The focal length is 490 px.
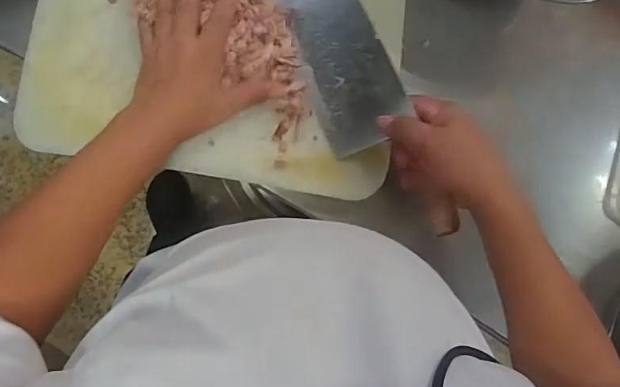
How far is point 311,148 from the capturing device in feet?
1.616

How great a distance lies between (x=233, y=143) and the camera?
48.3 centimetres

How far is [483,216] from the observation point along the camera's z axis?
41.2 centimetres

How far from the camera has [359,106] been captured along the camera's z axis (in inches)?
19.16

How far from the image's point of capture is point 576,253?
583mm

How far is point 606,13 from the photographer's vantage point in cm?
59.5

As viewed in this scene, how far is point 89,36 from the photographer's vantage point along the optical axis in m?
0.458
